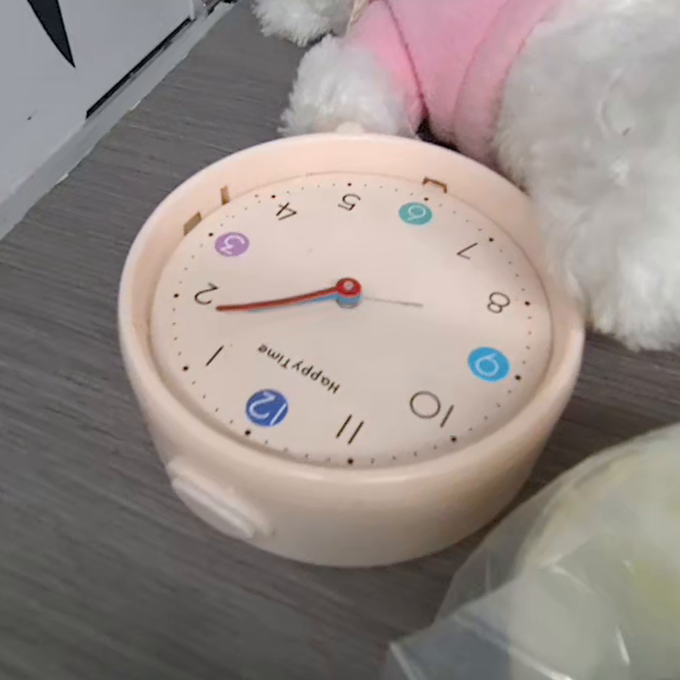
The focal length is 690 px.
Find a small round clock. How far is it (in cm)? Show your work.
Pixel: (351, 322)
Opposite edges: (270, 143), (436, 549)
Apparent size = √((436 − 270)² + (549 − 143)²) = 439 px
Physical size ≈ 12.0 cm
Depth = focal length × physical size / apparent size = 690 × 12.0 / 439 = 18.9 cm
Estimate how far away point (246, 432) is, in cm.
15.7
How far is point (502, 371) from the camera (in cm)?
16.3
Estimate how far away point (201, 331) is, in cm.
17.6
